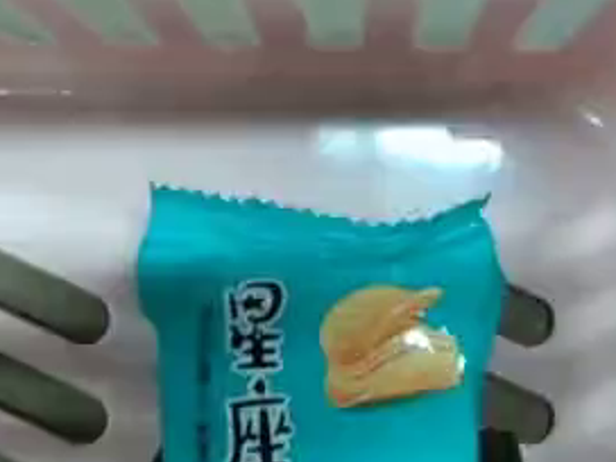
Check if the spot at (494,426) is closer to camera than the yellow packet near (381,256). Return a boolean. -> not in frame
So how far away from us is the teal packet near (318,392) in this picture in centimeters? Round it. -> 12
